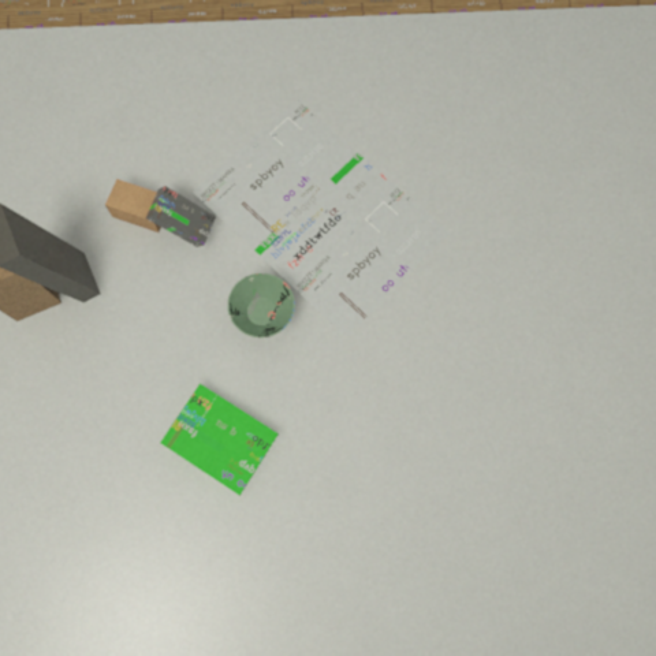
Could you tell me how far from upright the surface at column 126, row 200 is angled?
Approx. 90 degrees
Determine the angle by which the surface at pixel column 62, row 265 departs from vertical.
Approx. 11 degrees
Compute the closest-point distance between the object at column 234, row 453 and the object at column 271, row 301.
Approx. 3 inches
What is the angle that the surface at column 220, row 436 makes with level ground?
Approx. 0 degrees
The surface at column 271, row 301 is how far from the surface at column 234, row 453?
Approx. 8 inches
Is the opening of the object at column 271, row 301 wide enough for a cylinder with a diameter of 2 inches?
Yep
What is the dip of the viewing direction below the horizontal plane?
Approx. 75 degrees
